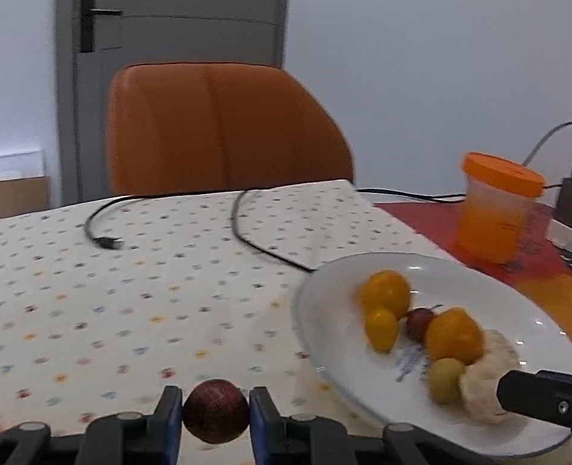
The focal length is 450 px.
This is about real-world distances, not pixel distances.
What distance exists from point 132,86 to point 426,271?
45.3 centimetres

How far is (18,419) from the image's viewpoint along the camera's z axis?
0.636ft

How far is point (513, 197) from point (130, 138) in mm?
461

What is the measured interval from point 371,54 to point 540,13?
1.992 feet

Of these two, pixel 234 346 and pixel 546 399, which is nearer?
pixel 546 399

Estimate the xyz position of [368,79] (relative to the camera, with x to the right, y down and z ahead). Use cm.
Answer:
(26.6, -48.2, 133.3)

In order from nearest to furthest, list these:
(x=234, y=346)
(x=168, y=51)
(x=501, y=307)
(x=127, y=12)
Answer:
(x=234, y=346) < (x=501, y=307) < (x=127, y=12) < (x=168, y=51)

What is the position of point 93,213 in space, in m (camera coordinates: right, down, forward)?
(-0.198, -0.023, 0.431)

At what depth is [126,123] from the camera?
541 millimetres

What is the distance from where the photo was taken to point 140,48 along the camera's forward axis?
1482 millimetres

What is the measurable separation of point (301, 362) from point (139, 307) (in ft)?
0.404

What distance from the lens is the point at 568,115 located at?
762 mm

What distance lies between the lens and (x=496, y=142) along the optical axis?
3.125 feet

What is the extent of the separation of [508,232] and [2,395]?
499 millimetres

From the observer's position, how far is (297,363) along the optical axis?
27.4 cm

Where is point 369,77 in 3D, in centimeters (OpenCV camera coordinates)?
(26.9, -48.8, 132.6)

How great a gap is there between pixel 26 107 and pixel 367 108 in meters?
1.164

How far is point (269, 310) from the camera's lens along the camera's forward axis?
1.063 ft

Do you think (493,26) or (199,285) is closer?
(199,285)

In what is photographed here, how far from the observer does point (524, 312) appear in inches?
12.23

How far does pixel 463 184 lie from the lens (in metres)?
1.060

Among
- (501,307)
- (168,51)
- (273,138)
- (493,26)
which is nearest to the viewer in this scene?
(501,307)

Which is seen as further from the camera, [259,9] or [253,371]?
[259,9]
